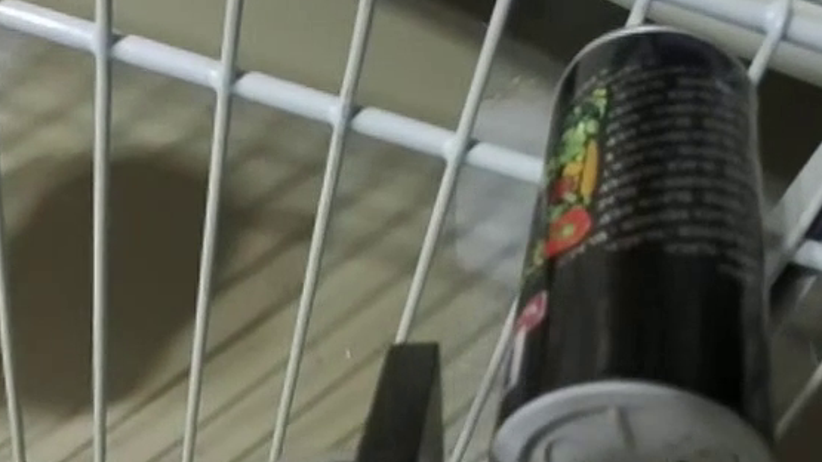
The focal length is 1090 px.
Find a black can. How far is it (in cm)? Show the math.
Position in the image: (646, 264)
Edges: (519, 295), (767, 295)
Size in pixels = 767 − 519 = 248 px
True size ≈ 3.8 cm
Distance from the camera = focal length × true size ÷ size in pixels = 1090 × 3.8 ÷ 248 = 16.7 cm
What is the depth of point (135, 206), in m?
0.552
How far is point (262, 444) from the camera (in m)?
0.485
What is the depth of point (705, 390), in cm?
14.4
